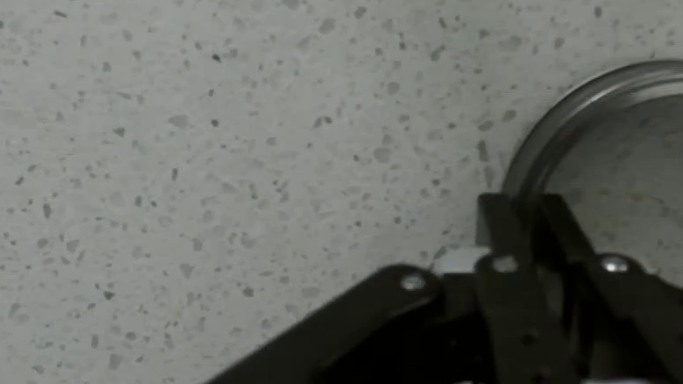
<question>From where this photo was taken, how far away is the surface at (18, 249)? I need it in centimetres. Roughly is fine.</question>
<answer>About 18 centimetres</answer>
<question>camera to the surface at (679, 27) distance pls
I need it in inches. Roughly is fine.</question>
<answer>About 6 inches</answer>
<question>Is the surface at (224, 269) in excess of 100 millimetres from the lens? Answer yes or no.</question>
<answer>Yes</answer>
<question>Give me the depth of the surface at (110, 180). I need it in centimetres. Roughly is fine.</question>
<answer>About 18 centimetres</answer>
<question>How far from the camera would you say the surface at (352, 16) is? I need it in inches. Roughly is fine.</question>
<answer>About 7 inches</answer>
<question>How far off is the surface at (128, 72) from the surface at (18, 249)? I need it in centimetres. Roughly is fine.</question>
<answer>About 6 centimetres</answer>
